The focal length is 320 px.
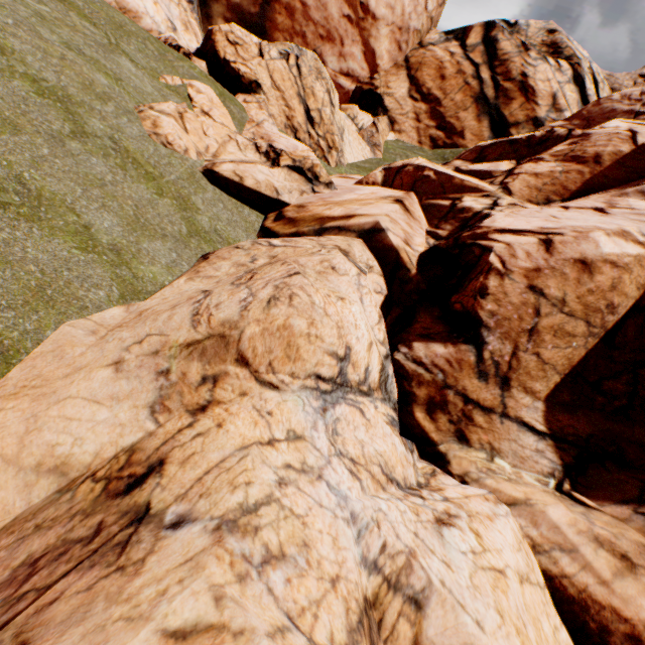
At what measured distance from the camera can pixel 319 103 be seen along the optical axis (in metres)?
18.6

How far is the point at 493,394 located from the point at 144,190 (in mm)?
10262

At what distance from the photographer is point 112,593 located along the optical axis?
7.96 ft

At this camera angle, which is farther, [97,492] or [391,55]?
[391,55]

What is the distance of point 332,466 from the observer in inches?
185

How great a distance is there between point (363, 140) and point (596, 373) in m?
22.8

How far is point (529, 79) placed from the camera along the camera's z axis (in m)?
27.8

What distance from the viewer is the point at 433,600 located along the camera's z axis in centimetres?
368

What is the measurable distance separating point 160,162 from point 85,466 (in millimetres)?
8714

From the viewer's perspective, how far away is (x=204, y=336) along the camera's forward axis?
5617mm

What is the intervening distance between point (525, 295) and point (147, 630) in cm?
818

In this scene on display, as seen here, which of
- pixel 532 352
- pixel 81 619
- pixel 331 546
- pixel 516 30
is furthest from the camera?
pixel 516 30

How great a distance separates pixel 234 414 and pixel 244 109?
1605cm

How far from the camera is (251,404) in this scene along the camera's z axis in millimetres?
5223

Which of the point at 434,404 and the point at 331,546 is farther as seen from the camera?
the point at 434,404

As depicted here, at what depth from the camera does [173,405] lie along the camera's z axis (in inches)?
203

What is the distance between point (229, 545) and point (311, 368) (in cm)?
323

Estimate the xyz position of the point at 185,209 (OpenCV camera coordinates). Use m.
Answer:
(-4.04, -3.35, 9.53)

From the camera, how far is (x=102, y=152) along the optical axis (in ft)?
28.1

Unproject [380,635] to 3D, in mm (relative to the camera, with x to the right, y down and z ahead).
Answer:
(623, 3364, 3467)

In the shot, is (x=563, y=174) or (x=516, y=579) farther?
(x=563, y=174)

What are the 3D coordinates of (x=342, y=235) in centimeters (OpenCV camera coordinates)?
(64, -285, 1053)

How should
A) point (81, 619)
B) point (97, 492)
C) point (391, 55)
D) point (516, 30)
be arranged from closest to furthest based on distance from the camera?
point (81, 619) < point (97, 492) < point (391, 55) < point (516, 30)
